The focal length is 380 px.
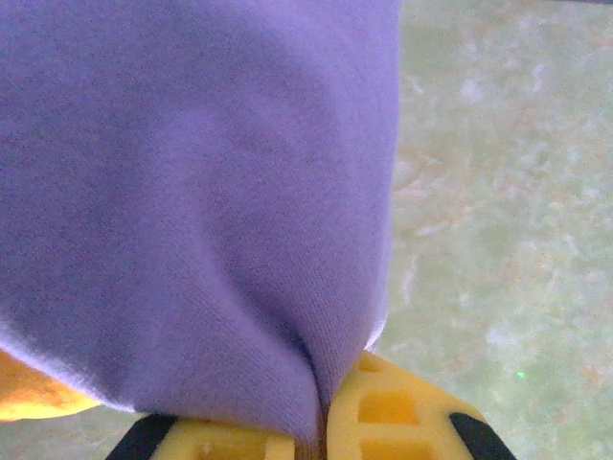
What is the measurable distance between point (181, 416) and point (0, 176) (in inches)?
1.94

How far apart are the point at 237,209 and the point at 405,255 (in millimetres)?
272

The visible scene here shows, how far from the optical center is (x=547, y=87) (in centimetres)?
34.2

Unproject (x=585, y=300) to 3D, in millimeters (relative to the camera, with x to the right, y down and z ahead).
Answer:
(267, 68, 356)

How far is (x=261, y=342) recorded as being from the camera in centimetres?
6.0

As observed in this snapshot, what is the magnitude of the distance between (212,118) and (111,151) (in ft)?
0.06

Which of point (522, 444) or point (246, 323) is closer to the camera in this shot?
point (246, 323)

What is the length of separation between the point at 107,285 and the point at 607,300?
445 mm

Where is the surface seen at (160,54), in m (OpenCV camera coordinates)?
(-0.028, -0.033, 0.071)

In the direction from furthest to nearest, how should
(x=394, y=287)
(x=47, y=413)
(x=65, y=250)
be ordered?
(x=394, y=287)
(x=47, y=413)
(x=65, y=250)

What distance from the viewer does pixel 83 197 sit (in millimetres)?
63

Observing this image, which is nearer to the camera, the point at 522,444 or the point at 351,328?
the point at 351,328

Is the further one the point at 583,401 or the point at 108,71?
the point at 583,401

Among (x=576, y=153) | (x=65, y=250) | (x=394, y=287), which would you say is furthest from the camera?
(x=576, y=153)

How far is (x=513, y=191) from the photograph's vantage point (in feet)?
1.11

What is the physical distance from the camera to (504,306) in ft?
1.11

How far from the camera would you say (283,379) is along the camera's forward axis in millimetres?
59

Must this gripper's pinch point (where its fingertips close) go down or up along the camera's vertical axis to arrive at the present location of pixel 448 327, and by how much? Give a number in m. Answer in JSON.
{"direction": "down", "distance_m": 0.056}

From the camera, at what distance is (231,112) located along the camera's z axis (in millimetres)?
71

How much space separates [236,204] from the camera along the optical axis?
0.07m

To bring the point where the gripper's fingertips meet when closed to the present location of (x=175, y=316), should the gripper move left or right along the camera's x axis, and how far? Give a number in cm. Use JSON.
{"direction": "left", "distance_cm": 2.2}

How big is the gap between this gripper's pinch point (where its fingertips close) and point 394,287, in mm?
236

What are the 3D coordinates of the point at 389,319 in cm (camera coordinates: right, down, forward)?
(7.0, 7.6, 31.9)

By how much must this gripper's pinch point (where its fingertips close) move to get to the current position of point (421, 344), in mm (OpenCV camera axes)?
(99, 70, 230)

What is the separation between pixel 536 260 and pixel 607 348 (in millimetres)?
119

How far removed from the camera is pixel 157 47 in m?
0.07
